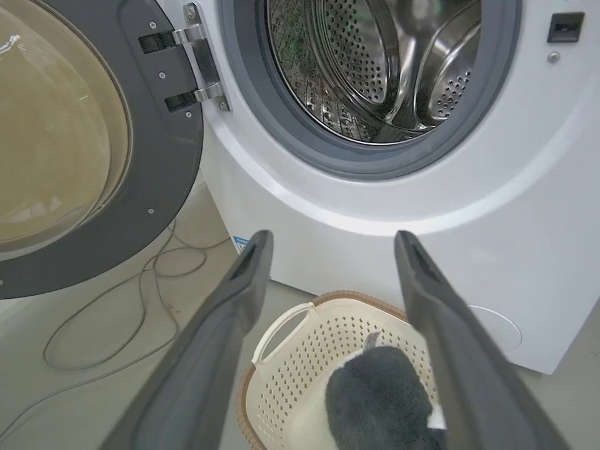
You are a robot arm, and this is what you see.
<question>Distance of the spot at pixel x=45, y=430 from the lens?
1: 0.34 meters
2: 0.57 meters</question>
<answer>2: 0.57 meters</answer>
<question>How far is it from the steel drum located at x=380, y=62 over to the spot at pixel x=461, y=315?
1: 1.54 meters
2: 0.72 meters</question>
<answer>2: 0.72 meters</answer>
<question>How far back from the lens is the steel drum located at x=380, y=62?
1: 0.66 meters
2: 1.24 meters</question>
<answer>1: 0.66 meters</answer>
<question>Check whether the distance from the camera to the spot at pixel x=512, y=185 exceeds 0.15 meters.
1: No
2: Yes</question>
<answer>2: Yes</answer>
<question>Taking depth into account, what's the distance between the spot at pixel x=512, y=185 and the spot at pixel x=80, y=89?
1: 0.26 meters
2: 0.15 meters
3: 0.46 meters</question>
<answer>3: 0.46 meters</answer>
